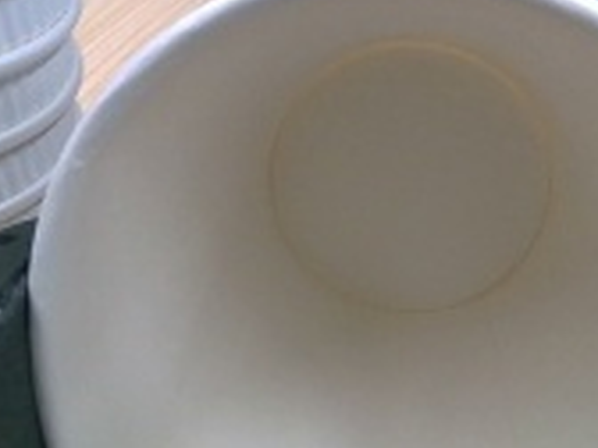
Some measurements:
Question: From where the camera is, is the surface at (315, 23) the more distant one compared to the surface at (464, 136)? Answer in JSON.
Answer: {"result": false}

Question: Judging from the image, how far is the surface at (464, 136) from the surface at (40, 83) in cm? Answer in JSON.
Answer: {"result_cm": 7.8}

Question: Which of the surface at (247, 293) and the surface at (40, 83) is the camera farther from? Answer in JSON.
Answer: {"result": "surface at (40, 83)"}

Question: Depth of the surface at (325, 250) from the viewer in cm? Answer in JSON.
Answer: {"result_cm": 13.2}

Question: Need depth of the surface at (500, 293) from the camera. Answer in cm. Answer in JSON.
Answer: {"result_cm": 12.8}

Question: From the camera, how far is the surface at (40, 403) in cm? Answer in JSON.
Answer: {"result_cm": 8.4}

